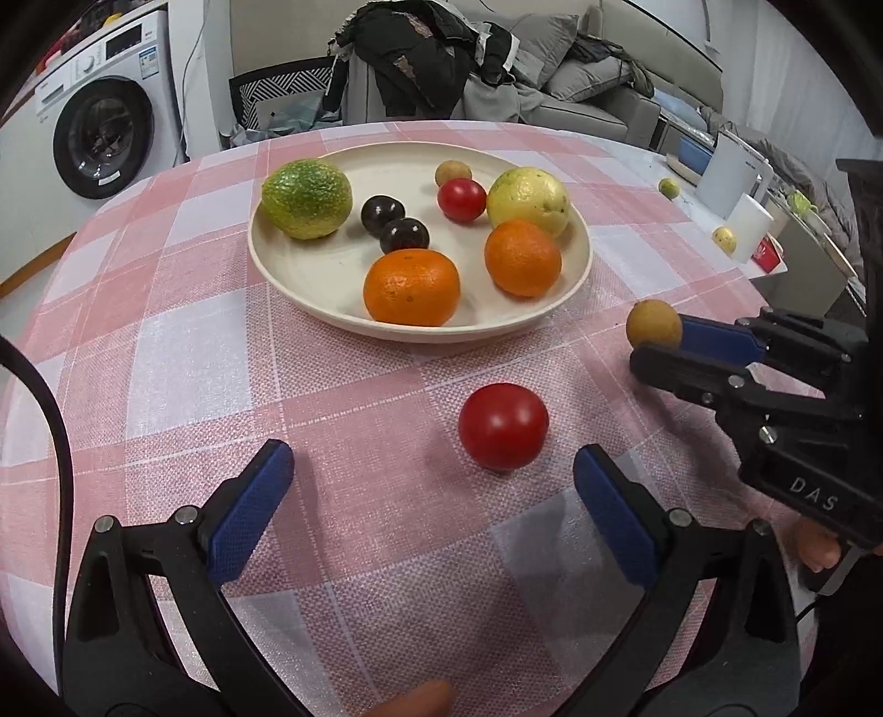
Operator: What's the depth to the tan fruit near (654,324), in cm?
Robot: 11.7 cm.
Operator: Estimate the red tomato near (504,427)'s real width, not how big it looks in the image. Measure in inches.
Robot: 1.2 in.
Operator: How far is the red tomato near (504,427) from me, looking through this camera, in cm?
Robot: 10.1 cm.
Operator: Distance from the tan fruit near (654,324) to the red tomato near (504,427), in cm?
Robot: 7.8 cm.
